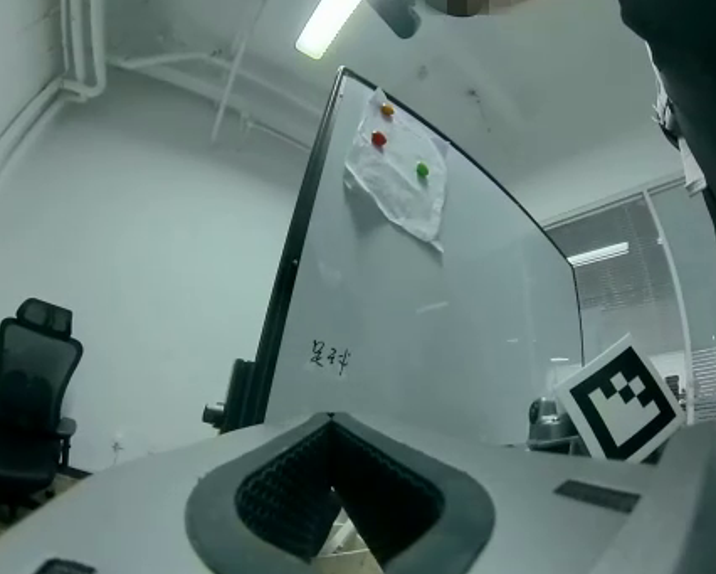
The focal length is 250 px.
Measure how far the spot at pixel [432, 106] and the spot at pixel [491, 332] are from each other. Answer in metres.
2.64
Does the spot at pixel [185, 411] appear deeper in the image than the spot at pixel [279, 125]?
no
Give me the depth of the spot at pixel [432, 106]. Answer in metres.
2.22
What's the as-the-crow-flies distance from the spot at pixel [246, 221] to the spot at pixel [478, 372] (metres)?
2.11
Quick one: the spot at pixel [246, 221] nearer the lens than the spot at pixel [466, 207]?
no
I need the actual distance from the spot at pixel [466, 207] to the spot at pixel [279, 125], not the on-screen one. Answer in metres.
2.49
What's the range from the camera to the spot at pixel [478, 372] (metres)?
0.41
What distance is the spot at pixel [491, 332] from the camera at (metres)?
0.46
